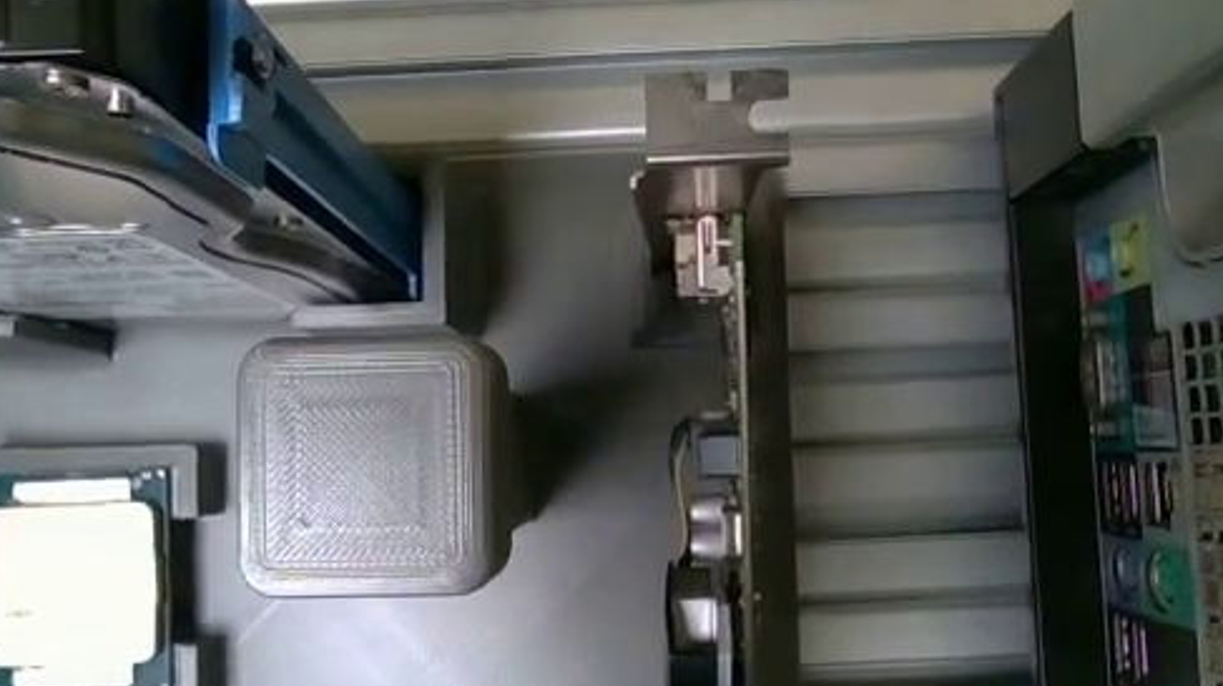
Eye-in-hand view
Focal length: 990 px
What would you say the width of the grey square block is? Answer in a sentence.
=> For the grey square block, the width is 2.9 centimeters.
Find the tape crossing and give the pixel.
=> No tape crossing in view, so I can't say.
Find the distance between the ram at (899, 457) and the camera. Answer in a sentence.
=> I can't tell, because I don't see any ram.
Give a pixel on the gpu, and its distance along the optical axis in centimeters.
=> (734, 506), 17.0 centimeters
